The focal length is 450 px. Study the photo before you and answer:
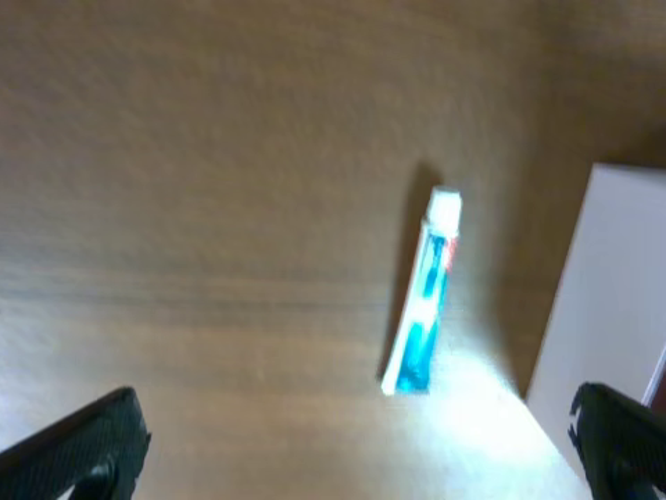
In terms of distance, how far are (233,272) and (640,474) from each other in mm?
233

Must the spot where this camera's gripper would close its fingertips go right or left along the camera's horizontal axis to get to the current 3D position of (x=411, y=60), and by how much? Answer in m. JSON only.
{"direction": "right", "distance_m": 0.037}

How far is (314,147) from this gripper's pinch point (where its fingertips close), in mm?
184

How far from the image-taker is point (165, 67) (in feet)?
0.764

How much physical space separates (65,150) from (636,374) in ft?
1.065

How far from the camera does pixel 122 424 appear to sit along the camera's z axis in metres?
0.089

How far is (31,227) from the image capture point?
0.832ft

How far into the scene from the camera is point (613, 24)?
0.246 m

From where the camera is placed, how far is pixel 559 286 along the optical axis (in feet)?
1.000

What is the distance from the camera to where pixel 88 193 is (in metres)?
0.251

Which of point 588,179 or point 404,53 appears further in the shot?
point 588,179

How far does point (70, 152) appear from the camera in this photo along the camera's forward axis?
24.2 cm

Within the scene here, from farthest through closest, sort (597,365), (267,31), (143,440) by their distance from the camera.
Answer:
(597,365), (267,31), (143,440)

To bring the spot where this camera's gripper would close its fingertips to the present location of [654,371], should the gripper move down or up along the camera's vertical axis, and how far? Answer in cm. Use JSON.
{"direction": "down", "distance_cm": 2.9}

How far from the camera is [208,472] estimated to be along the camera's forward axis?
327 mm

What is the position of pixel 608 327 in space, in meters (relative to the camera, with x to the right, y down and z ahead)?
(0.161, 0.045, 0.252)

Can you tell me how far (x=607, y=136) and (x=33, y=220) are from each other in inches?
13.28

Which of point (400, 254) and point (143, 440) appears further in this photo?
point (400, 254)

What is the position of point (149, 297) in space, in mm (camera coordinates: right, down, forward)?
(-109, 28, 275)

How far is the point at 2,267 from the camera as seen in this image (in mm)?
260

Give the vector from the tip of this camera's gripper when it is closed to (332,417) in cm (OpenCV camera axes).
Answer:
(-0.6, 8.6, 22.7)

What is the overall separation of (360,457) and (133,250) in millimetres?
219

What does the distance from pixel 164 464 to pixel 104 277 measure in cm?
14.4

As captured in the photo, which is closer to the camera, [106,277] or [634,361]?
[634,361]

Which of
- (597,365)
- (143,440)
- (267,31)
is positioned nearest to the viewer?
(143,440)

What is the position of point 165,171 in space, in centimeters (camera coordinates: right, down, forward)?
(-9.0, -4.3, 25.1)

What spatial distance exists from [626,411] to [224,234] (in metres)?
0.226
